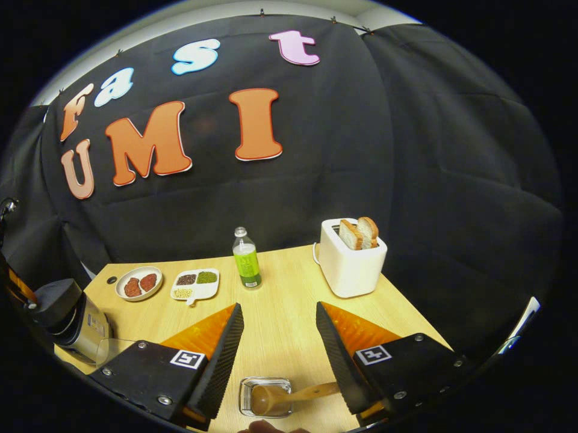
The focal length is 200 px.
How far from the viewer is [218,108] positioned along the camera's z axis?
532 millimetres

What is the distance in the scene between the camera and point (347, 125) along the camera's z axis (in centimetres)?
64.9

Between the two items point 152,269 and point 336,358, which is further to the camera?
point 152,269

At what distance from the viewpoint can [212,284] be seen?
53.6cm

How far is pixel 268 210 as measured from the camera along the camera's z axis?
726 mm

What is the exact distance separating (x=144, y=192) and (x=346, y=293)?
0.786 metres

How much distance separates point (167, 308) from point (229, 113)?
2.442 feet

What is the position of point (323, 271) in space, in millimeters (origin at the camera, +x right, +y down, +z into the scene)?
(108, 191, 564)

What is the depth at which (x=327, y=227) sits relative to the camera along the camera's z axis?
0.547m

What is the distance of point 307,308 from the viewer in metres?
0.439

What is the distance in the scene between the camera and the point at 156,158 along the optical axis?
543mm

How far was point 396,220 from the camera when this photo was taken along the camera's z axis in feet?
2.535

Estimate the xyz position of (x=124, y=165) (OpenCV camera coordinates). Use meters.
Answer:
(-0.616, -0.229, 0.503)

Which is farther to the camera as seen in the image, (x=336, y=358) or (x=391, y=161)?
(x=391, y=161)

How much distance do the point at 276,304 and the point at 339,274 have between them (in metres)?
0.189

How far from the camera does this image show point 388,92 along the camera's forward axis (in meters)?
0.607

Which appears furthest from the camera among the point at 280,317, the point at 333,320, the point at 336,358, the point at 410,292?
the point at 410,292

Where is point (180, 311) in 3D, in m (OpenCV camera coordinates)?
(-0.306, 0.311, 0.422)

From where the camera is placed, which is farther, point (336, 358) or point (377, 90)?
point (377, 90)

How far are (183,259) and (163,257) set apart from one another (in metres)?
0.100

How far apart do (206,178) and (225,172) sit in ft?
0.237

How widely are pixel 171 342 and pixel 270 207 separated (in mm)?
662

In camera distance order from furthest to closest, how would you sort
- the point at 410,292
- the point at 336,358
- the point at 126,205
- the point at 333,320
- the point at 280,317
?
the point at 410,292 > the point at 126,205 > the point at 280,317 > the point at 333,320 > the point at 336,358
